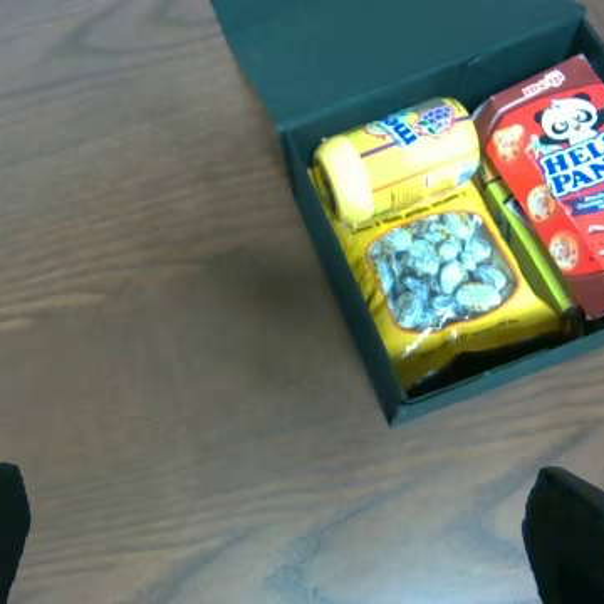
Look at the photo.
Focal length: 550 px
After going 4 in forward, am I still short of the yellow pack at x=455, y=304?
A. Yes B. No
A. Yes
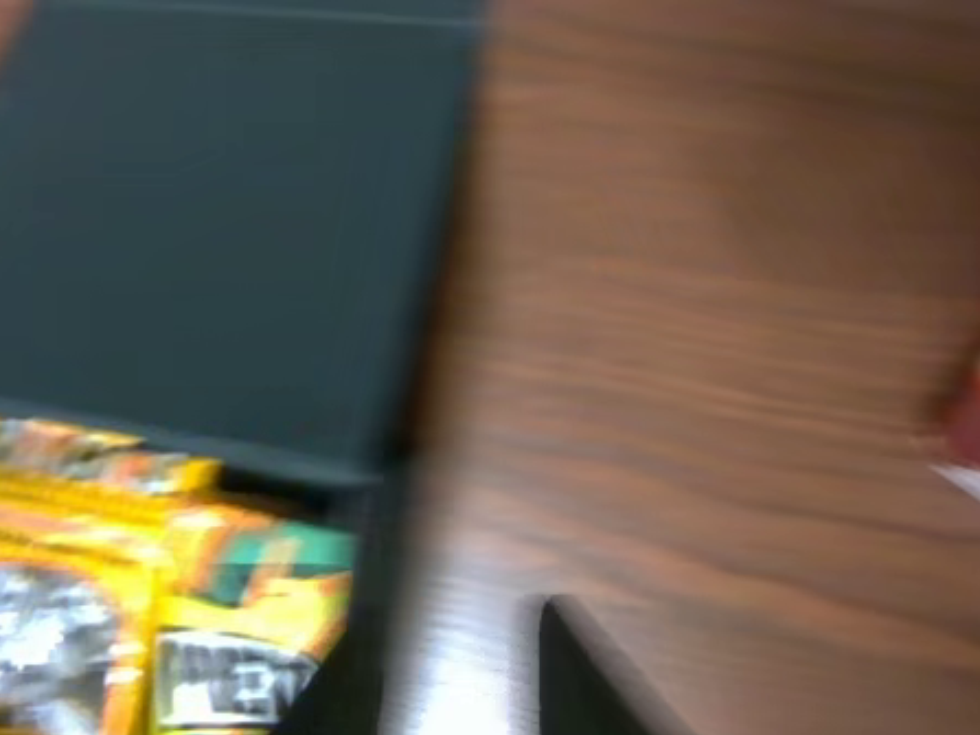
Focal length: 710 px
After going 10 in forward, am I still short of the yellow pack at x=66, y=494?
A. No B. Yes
A. No
